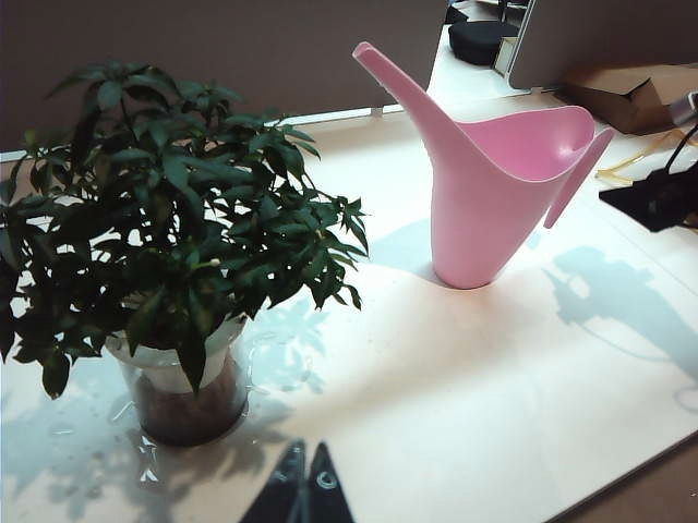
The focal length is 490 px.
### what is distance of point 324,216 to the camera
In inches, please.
Depth: 11.3 inches.

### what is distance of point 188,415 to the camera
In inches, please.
Depth: 16.9 inches.

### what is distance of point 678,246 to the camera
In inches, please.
Depth: 30.2 inches.

